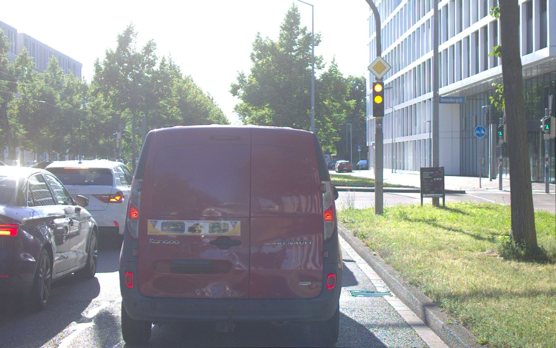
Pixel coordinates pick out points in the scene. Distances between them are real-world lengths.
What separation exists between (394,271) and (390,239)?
13.3ft

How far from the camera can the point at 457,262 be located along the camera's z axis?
12893 millimetres

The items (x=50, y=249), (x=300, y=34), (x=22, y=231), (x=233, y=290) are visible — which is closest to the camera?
(x=233, y=290)

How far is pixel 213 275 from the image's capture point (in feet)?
24.7

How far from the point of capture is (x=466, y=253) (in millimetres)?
14751

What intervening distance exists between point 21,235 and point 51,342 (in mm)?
1338

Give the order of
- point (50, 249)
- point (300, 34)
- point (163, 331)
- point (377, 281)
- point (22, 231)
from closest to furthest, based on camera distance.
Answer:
point (163, 331) → point (22, 231) → point (50, 249) → point (377, 281) → point (300, 34)

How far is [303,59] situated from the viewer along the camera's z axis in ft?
219

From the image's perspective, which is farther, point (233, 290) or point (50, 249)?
point (50, 249)

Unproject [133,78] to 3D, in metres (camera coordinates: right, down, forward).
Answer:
(-9.72, -6.21, 67.38)

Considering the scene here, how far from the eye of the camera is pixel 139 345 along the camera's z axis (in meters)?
7.71

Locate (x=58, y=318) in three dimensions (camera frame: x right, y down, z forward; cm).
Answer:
(-208, 140, 947)

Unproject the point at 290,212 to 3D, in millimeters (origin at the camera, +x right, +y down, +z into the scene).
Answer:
(112, 315, 7494)

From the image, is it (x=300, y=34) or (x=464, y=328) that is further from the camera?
(x=300, y=34)

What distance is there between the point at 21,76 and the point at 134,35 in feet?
41.3

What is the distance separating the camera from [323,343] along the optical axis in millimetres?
7922

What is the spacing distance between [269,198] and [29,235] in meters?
2.88

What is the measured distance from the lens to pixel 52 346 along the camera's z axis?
319 inches

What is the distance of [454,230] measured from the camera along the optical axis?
18657 millimetres

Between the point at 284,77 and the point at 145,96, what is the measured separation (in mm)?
9835

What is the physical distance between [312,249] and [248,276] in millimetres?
526

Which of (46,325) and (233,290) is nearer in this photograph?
(233,290)

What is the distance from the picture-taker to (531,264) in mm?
13139
